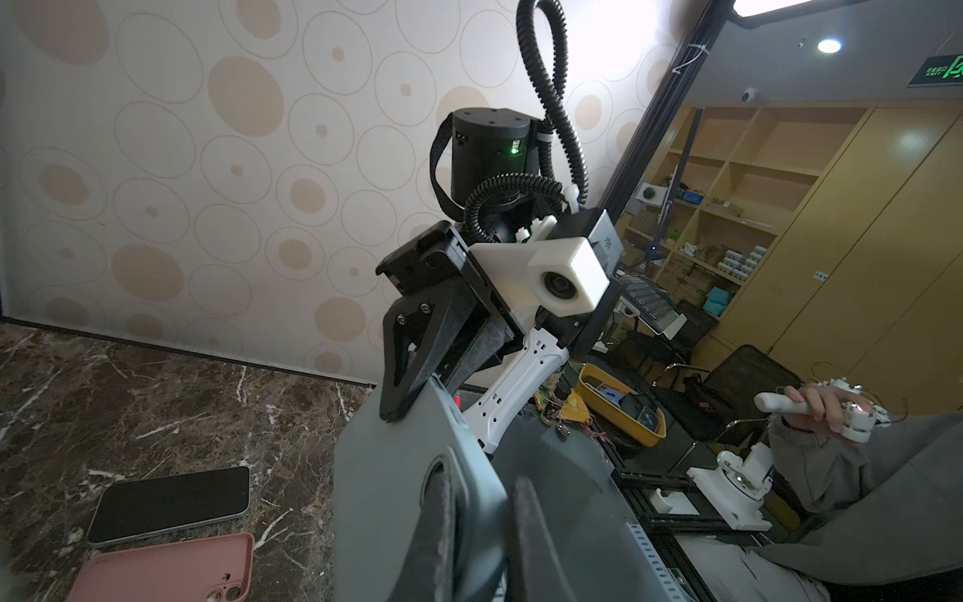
Find the depth of the pink case. approximately 36.8 cm
Tell me the distance from the viewpoint to the bare black phone. approximately 41.4 cm
Looking at the picture, what's the actual width of the bare black phone? approximately 6.9 cm
